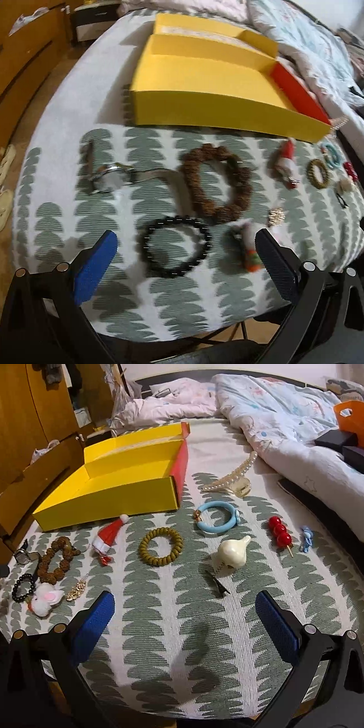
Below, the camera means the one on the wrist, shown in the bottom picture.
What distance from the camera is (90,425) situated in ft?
4.59

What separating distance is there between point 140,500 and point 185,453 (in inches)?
7.62

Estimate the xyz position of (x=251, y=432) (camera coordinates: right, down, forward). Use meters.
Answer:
(0.202, -0.329, 0.396)

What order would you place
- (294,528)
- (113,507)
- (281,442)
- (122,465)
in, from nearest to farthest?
(294,528)
(113,507)
(281,442)
(122,465)

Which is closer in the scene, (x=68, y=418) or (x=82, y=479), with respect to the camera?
(x=82, y=479)

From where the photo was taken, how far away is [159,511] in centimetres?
26.1

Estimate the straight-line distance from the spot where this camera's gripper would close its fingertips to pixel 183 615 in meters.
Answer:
0.05

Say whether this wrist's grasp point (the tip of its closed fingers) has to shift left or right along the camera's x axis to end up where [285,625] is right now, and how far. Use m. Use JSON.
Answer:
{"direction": "right", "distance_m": 0.048}

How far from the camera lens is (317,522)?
228 mm

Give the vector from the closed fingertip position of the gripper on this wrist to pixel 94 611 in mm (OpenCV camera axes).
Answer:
(-53, 2, -46)

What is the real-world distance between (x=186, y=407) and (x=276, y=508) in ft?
3.04

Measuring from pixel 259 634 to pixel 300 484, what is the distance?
26.0 centimetres

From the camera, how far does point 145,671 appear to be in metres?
0.14

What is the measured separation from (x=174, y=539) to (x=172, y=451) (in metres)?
0.31

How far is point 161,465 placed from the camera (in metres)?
0.40

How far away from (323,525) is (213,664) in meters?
0.28

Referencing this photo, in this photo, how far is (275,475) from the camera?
1.039ft

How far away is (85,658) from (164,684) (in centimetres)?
10.5

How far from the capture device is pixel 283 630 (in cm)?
6.9

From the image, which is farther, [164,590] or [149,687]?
[164,590]

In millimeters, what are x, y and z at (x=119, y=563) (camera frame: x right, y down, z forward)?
(-86, 24, 226)

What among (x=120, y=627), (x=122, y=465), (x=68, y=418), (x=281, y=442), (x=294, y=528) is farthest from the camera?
(x=68, y=418)

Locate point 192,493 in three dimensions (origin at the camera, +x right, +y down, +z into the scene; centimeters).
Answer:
(1.7, -8.8, 28.5)

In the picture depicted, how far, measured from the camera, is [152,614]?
0.563ft

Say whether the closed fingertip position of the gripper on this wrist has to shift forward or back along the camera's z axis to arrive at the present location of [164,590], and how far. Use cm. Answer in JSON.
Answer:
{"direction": "forward", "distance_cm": 5.9}

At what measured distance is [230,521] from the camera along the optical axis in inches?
8.34
